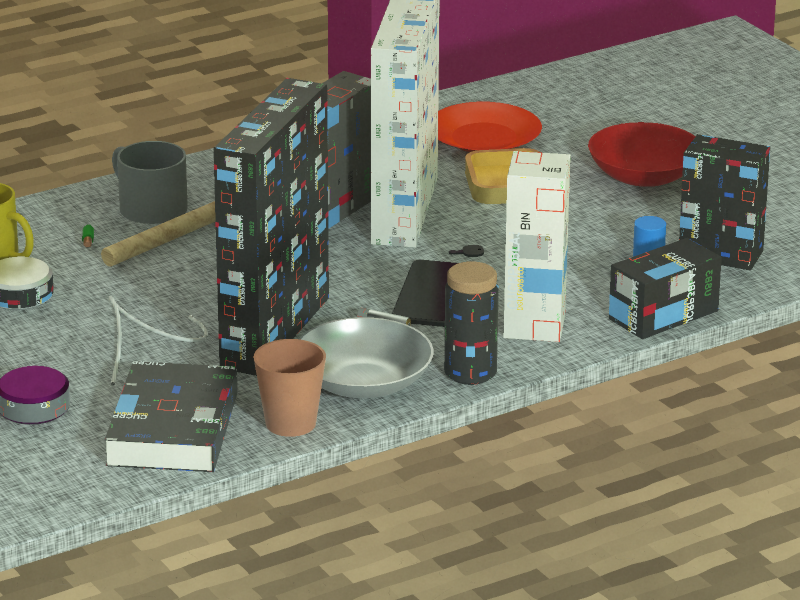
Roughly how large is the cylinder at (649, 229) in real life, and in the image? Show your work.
Actual size ≈ 4.5 cm
Edge pixels: (649, 216), (649, 250)
Size in the image = 250 - 216 = 34 px
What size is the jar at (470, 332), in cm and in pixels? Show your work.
Actual size ≈ 14.7 cm
Edge pixels: (470, 384), (472, 261)
Size in the image = √((472 - 470)² + (384 - 261)²) = 123 px
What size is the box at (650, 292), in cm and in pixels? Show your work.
Actual size ≈ 14.6 cm
Edge pixels: (609, 308), (720, 268)
Size in the image = √((720 - 609)² + (308 - 268)²) = 118 px
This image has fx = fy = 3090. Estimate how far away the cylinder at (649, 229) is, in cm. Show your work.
Distance from the camera = focal length · actual size / size in the image = 3090 · 4.5 / 34 = 409.0 cm
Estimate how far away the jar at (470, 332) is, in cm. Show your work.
Distance from the camera = focal length · actual size / size in the image = 3090 · 14.7 / 123 = 369.3 cm
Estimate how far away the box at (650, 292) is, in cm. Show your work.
Distance from the camera = focal length · actual size / size in the image = 3090 · 14.6 / 118 = 382.3 cm
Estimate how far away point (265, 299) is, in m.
3.663
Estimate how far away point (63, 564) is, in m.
4.563
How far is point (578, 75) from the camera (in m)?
4.464
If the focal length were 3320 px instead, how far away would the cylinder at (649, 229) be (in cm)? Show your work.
Distance from the camera = focal length · actual size / size in the image = 3320 · 4.5 / 34 = 439.4 cm
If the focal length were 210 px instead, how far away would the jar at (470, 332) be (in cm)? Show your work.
Distance from the camera = focal length · actual size / size in the image = 210 · 14.7 / 123 = 25.1 cm
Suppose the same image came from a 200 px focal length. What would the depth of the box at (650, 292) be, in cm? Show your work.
Distance from the camera = focal length · actual size / size in the image = 200 · 14.6 / 118 = 24.7 cm
